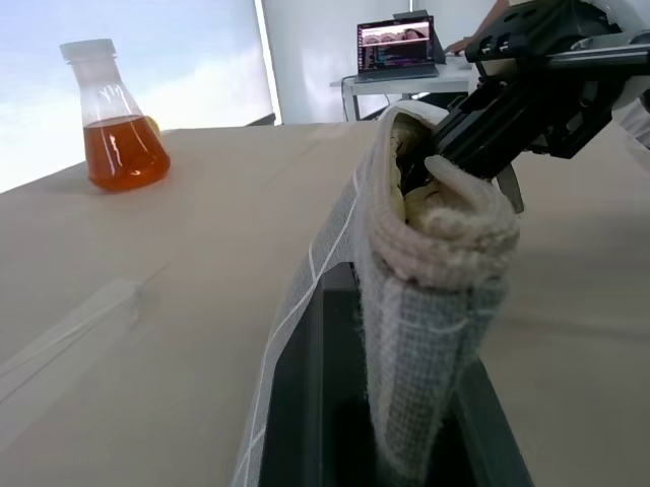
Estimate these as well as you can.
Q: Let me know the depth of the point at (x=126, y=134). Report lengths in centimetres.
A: about 48.2 centimeters
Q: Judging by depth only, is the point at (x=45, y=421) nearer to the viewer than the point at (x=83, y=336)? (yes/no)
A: yes
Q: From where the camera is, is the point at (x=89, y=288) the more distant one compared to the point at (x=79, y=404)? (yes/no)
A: yes
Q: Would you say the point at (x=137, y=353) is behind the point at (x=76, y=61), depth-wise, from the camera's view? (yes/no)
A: no
